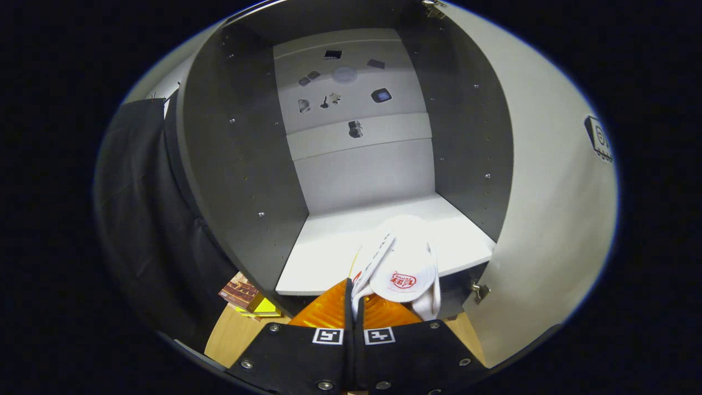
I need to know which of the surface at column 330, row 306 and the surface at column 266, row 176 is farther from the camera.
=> the surface at column 266, row 176
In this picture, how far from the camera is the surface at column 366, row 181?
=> about 44.5 cm
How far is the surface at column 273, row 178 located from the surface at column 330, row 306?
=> about 28.0 cm
